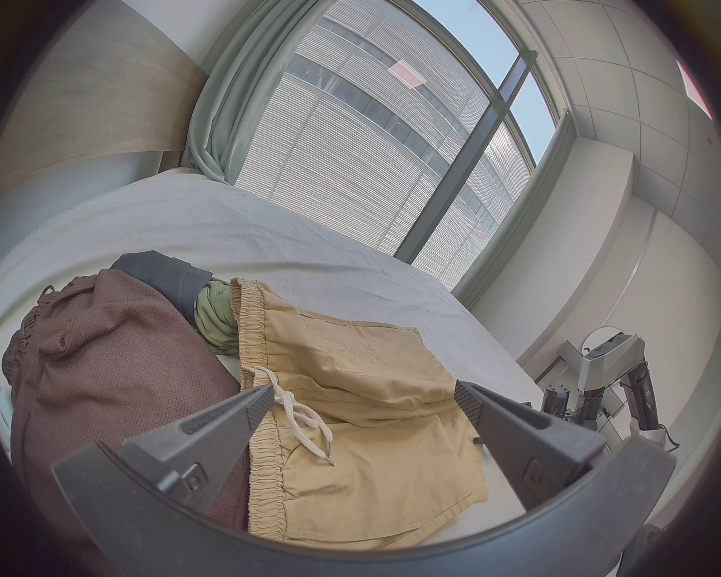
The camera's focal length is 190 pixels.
The distance from the camera to the spot at column 281, row 287 is 0.39 meters.
Between the spot at column 519, row 340 and the spot at column 394, row 423, the one that lies farther from the camera is the spot at column 519, row 340.
The z-distance from the camera to the spot at column 513, row 148 is 1.28 meters.
Of the spot at column 509, row 179 and the spot at column 447, row 122, the lower depth value goes to the spot at column 447, row 122.
From the look of it, the spot at column 424, row 238 is 1.45 meters from the camera.
The spot at column 281, row 287 lies at a distance from the spot at column 424, row 238 of about 1.32 meters.
